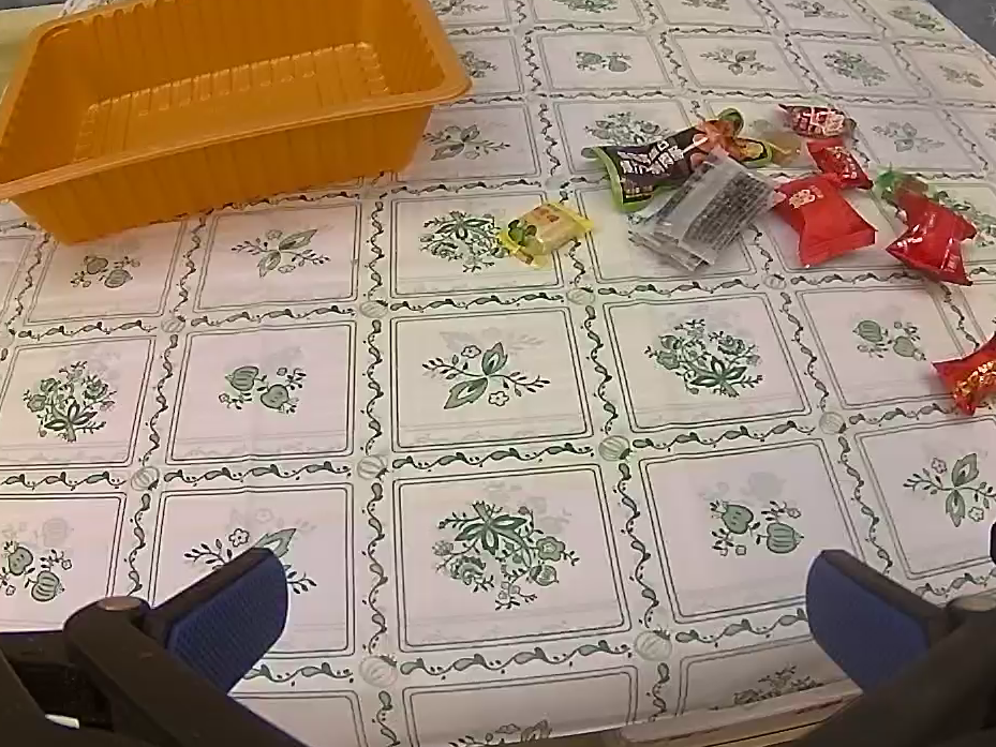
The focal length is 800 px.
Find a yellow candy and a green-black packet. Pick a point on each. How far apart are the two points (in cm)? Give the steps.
Yellow candy: pixel (545, 228), depth ≈ 40.2 cm
Green-black packet: pixel (660, 164), depth ≈ 43.3 cm
Gap in the image plane ≈ 7.7 cm
Depth gap = 43.3 - 40.2 = 3.1 cm
Straight-line distance = sqrt(gap in the image plane^2 + depth gap^2) = sqrt(7.7^2 + 3.1^2) = 8.3 cm
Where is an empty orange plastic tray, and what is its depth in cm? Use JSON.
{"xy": [226, 28], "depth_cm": 49.2}
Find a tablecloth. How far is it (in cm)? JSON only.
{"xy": [484, 382], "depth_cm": 35.4}
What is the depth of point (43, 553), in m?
0.285
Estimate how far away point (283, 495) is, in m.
0.313
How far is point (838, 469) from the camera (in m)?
0.331
